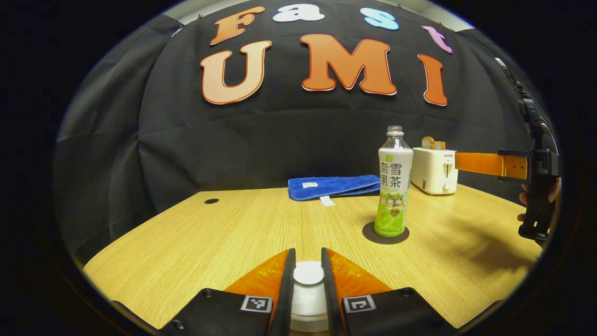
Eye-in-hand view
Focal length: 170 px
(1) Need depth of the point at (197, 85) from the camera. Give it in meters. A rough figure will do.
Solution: 0.53 m
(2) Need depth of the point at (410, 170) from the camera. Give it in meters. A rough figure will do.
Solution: 0.24 m
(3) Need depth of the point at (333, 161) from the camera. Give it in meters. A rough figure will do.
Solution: 0.62 m
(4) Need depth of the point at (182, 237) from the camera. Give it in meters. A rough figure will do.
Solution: 0.29 m
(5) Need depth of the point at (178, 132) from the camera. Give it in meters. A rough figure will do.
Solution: 0.57 m
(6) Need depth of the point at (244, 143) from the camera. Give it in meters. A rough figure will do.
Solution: 0.62 m
